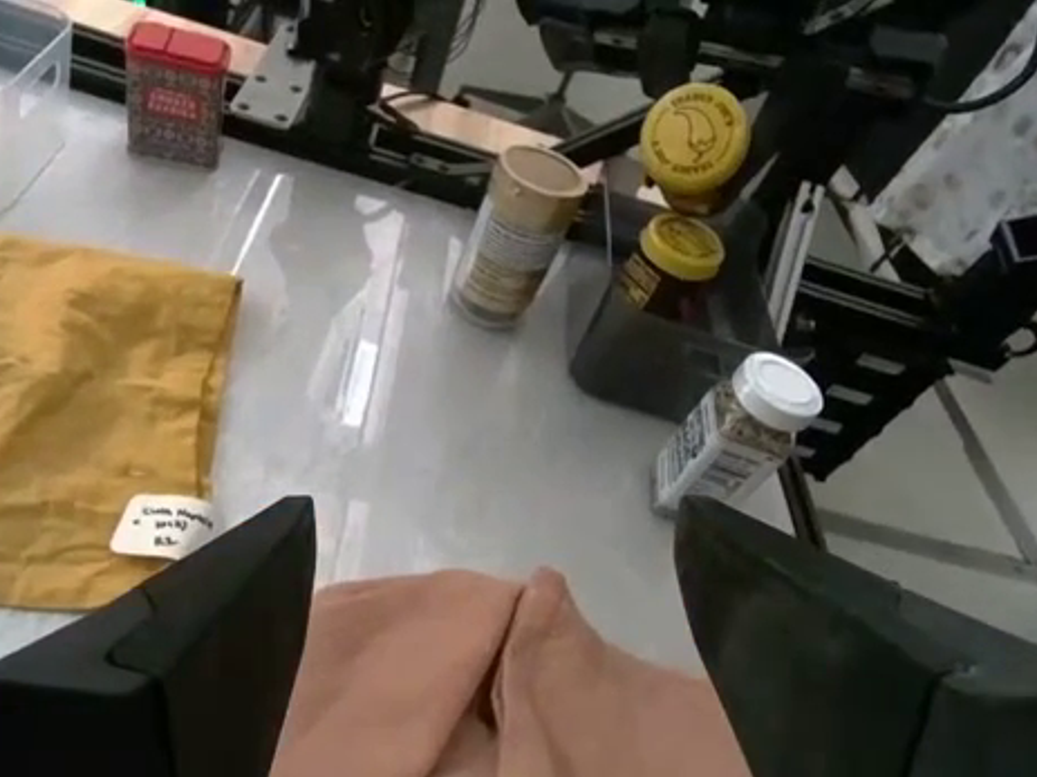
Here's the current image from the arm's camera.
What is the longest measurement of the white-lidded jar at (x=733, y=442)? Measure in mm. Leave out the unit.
114
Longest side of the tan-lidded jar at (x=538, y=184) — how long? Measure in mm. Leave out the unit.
119
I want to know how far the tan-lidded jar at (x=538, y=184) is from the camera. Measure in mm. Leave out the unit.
438
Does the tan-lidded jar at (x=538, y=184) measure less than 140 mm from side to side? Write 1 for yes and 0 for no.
1
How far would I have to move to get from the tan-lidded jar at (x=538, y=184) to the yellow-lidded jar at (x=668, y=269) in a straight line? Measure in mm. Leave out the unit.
93
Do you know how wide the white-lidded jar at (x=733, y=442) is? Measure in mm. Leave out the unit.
51
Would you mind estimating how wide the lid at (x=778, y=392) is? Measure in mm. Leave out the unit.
43
